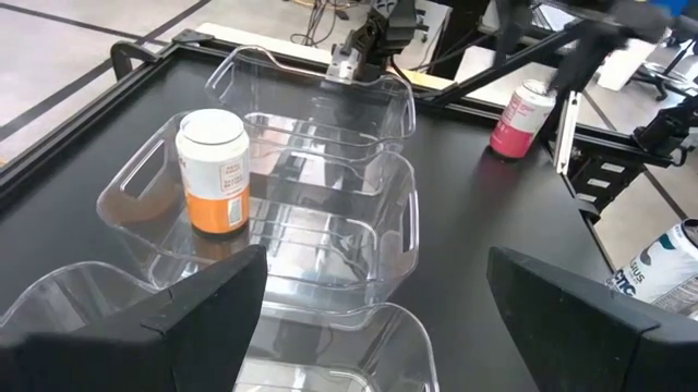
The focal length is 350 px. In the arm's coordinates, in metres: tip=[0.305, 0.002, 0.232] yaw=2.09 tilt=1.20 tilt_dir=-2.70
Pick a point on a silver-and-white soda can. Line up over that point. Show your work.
Silver-and-white soda can: at (658, 279)
Where the gripper would land: below the picture
Error right in the picture ≈ 0.297 m
Error up in the picture ≈ 0.121 m
Picture right, in the arm's axes = (cos(yaw), sin(yaw)) = (cos(2.09), sin(2.09)) = (-0.496, 0.868)
Picture up, in the arm's axes = (-sin(yaw), cos(yaw)) = (-0.868, -0.496)
Move = error right · picture right + error up · picture up = 0.297 · (-0.496, 0.868) + 0.121 · (-0.868, -0.496) = (-0.252, 0.198) m
New position = tip + move = (0.305, 0.002) + (-0.252, 0.198) = (0.053, 0.200) m
Distance to move = √((-0.252)² + 0.198²) = 0.320 m
Already lined up (within 0.02 m)? 0.320 ≥ 0.02, so no
